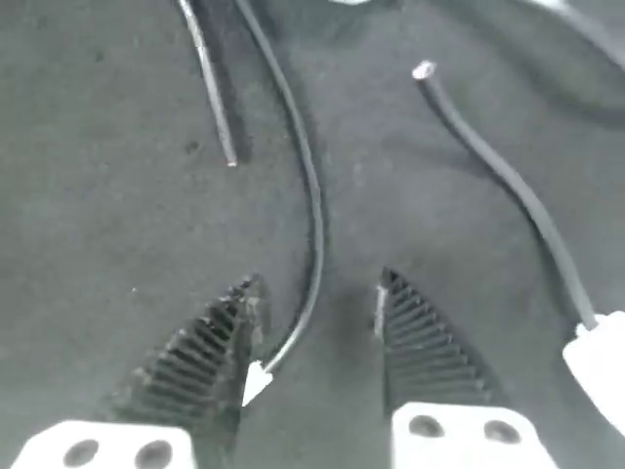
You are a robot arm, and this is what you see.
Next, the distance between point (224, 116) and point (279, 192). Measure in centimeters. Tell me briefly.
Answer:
Point (224, 116) and point (279, 192) are 2.9 cm apart.
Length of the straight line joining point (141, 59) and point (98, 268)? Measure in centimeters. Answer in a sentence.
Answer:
Measured point to point, point (141, 59) and point (98, 268) are 6.5 cm apart.
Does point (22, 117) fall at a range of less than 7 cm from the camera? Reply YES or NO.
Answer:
NO.
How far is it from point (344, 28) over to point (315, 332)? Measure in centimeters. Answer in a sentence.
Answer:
Point (315, 332) lies at a distance from point (344, 28) of about 10.0 cm.
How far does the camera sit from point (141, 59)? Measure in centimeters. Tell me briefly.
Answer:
The depth at point (141, 59) is 12.3 cm.
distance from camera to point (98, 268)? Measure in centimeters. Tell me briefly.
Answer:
Measured from the camera, point (98, 268) is 14.1 cm away.
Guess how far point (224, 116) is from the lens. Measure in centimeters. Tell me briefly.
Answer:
Along the camera's viewing axis, point (224, 116) is 12.9 cm out.
